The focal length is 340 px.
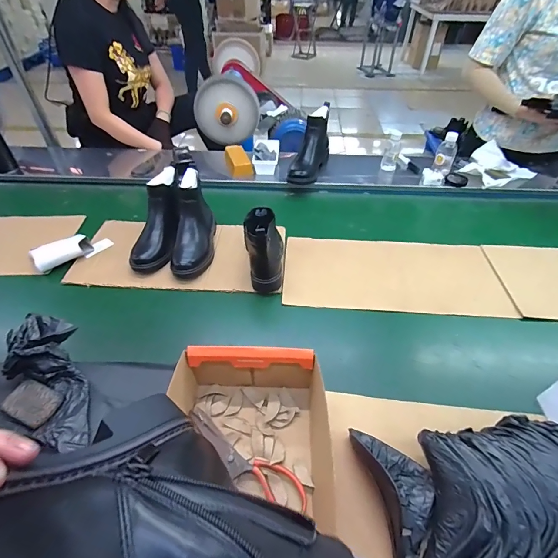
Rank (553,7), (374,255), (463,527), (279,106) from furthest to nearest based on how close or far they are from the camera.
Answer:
(279,106)
(553,7)
(374,255)
(463,527)

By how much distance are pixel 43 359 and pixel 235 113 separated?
3.982 ft

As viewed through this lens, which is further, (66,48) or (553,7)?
(66,48)

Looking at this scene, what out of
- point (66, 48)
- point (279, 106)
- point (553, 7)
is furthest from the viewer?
point (279, 106)

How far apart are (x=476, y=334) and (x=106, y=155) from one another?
145.9 cm

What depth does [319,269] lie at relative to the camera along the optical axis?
0.83 metres

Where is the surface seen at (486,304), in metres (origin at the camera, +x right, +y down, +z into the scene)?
(0.468, 0.058, 0.772)

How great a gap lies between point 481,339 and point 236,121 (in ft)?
3.97

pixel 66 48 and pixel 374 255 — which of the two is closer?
pixel 374 255

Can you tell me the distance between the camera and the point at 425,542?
0.43 meters

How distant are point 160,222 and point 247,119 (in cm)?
79.8

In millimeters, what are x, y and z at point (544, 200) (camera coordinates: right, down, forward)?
(827, -243, 1065)

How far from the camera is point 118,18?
49.55 inches

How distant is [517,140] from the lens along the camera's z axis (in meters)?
1.18

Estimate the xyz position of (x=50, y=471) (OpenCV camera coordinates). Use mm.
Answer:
(-107, 90, 160)

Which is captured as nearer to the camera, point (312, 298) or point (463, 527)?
point (463, 527)

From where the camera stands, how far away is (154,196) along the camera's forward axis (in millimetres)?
835

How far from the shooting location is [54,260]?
0.82m

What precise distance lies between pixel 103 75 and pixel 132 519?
4.819ft

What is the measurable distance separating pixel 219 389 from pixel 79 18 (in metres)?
1.39

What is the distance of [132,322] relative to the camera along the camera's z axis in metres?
0.75

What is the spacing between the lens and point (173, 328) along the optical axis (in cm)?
76.3

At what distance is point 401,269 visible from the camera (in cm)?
86.2
